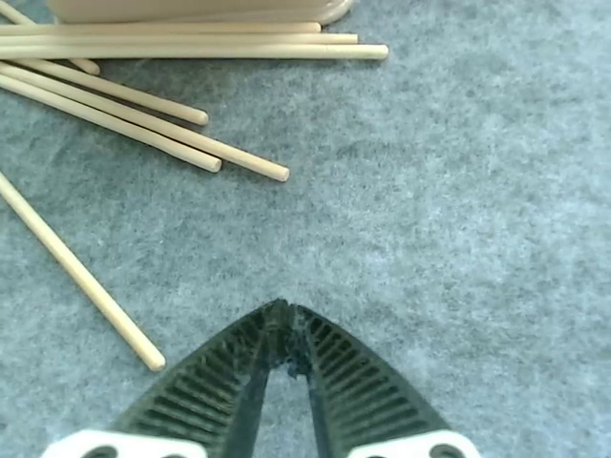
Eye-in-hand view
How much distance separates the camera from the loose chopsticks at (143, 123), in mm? Somewhere near 180 millimetres.
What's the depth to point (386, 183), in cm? The depth is 16 centimetres.
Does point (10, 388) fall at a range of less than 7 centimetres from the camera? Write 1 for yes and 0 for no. 0
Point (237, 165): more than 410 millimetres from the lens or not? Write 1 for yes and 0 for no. 0
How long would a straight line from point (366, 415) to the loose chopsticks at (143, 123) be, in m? approx 0.15 metres
